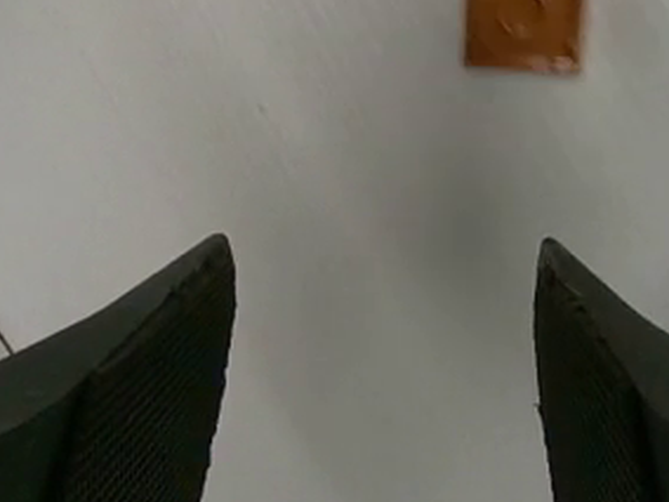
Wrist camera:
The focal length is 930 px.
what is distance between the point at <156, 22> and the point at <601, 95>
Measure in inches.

Approx. 5in

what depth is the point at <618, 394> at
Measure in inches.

Approx. 3in

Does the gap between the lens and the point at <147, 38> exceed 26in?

No

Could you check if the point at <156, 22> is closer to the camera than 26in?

Yes

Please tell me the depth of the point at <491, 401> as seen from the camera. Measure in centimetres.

Approx. 29cm

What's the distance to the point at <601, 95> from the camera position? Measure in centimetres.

Approx. 25cm

